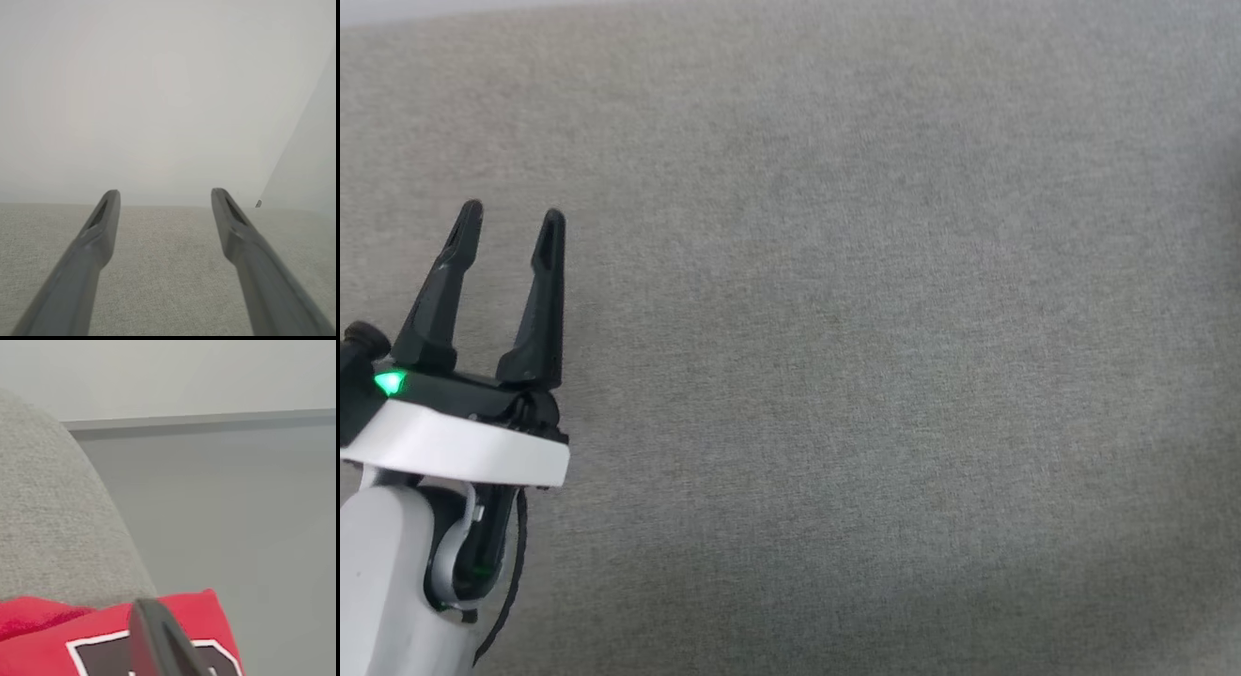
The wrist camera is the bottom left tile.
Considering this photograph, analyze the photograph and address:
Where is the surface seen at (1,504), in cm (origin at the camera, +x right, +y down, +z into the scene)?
(-9.5, -0.2, 32.1)

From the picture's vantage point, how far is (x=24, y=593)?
283 mm

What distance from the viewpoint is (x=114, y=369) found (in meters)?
0.754

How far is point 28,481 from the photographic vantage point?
34.7 centimetres

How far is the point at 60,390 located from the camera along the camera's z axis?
28.73 inches

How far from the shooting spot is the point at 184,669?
91mm

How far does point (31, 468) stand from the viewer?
35.7cm

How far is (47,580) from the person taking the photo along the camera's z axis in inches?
11.68

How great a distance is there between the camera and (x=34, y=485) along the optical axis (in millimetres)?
347

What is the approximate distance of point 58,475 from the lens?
36.3 centimetres
